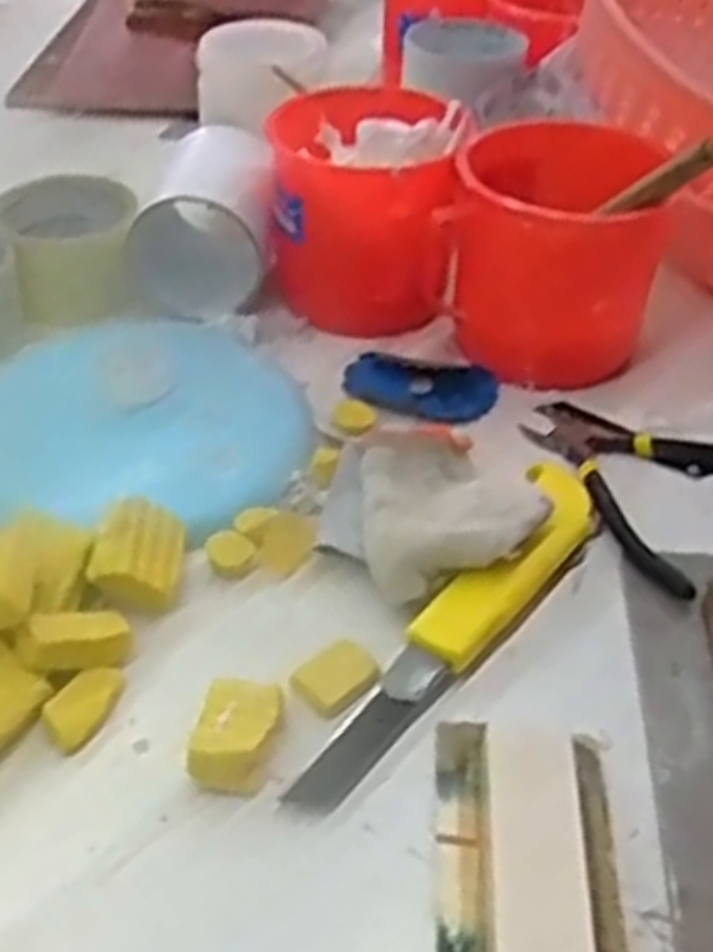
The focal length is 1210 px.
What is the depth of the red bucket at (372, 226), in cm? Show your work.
Opposite edges: (359, 85), (359, 337)
Real size ≈ 15.0 cm
Size in the image = 337 − 85 = 252 px
Depth = focal length × real size / size in the image = 1210 × 15.0 / 252 = 72.0 cm
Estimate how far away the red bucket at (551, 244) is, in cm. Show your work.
Opposite edges: (551, 120), (551, 389)
Real size ≈ 15.2 cm
Size in the image = 389 − 120 = 269 px
Depth = focal length × real size / size in the image = 1210 × 15.2 / 269 = 68.4 cm
